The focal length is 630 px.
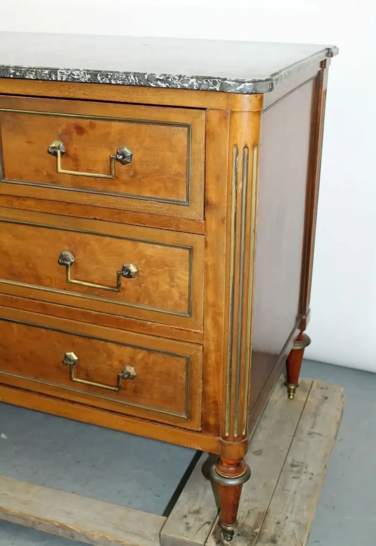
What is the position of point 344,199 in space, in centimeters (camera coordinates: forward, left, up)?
(183, -45, 21)

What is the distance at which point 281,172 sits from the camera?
1.26m

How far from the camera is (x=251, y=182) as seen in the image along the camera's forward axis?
1028 mm

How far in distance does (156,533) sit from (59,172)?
0.76 meters

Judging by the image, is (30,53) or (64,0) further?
(64,0)

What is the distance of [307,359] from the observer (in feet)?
6.72

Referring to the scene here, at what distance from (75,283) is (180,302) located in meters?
0.22

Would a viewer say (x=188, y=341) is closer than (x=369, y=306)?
Yes

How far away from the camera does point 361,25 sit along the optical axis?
5.46 feet

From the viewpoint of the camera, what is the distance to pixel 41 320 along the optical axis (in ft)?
4.24

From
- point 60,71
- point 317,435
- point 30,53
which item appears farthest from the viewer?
point 317,435

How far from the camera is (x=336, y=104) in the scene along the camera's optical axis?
1.75m

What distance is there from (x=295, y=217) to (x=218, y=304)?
1.44 ft

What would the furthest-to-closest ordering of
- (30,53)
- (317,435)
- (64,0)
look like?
(64,0) > (317,435) > (30,53)

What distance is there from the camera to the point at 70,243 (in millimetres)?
1202

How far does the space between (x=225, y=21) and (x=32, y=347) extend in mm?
1058

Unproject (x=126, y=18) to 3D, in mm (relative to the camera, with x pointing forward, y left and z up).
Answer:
(1856, 180, 750)

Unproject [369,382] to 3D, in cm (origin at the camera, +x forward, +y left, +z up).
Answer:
(193, -56, -34)

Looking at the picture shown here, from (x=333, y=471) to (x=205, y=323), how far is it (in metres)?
0.68

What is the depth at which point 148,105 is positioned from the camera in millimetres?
1042

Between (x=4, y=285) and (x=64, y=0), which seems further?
(x=64, y=0)

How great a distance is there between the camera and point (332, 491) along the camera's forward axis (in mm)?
1509

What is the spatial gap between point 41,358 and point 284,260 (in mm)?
568
